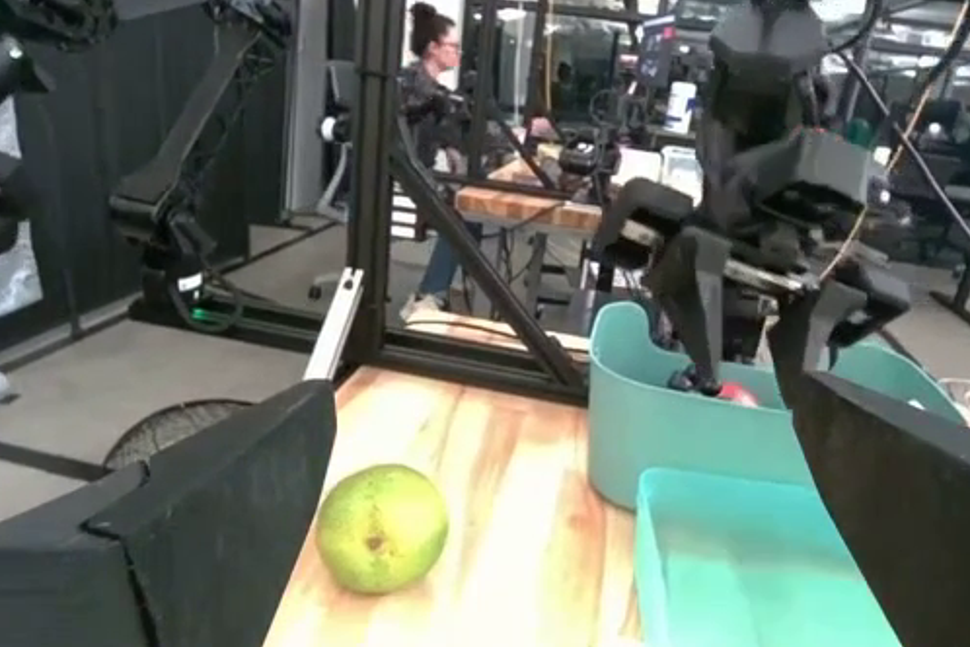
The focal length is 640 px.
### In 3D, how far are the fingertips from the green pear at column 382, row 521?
30.0 cm

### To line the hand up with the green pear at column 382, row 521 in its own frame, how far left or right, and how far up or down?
left by 9.2 cm; down by 19.6 cm

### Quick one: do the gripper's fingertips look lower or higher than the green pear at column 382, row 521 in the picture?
higher

